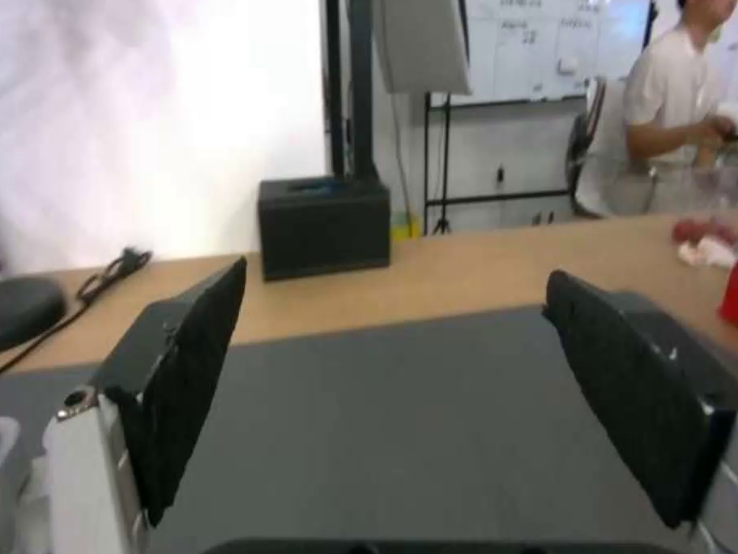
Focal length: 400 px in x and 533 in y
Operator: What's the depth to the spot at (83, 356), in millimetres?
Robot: 449 millimetres
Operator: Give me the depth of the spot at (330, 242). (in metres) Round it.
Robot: 0.59 metres
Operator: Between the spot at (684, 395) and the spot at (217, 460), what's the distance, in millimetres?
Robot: 325 millimetres
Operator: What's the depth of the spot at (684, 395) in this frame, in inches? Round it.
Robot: 3 inches
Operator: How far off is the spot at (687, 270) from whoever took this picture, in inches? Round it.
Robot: 24 inches
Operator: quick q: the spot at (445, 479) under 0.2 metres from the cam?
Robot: no
